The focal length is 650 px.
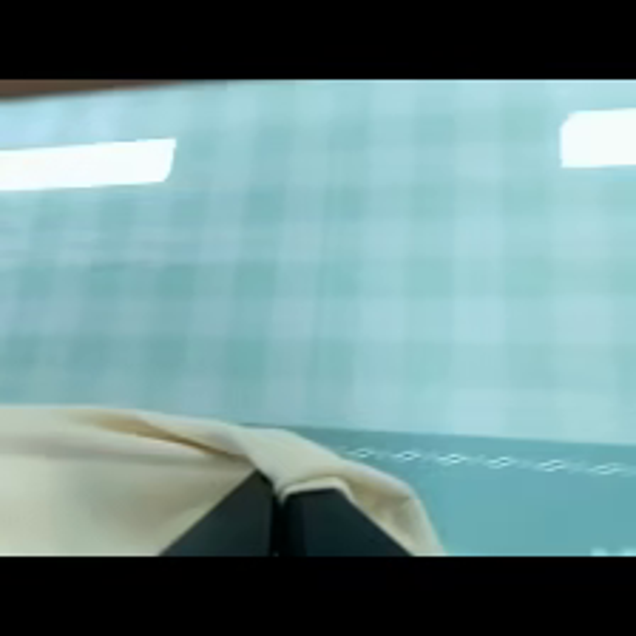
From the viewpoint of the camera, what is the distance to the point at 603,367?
49.7 cm

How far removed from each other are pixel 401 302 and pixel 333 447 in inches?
5.48

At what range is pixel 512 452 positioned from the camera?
1.611 feet

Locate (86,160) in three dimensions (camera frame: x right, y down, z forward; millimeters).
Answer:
(-199, -203, 684)

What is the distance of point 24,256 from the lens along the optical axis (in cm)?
68.0

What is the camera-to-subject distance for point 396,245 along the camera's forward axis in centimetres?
58.2

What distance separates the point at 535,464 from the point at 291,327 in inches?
9.01

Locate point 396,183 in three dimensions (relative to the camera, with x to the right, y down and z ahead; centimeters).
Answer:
(11.1, -15.8, 60.3)

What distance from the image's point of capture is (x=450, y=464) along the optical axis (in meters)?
0.499

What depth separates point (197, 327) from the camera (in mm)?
599

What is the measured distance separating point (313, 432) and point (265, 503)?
0.384 m

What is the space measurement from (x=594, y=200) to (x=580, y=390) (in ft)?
0.553

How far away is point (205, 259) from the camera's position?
625 millimetres

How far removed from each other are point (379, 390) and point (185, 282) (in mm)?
212

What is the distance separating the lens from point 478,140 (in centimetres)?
59.3

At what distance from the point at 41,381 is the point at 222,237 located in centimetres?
22.2

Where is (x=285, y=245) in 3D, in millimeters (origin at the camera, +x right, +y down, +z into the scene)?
(9, -101, 610)

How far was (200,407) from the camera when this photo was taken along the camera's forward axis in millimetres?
573
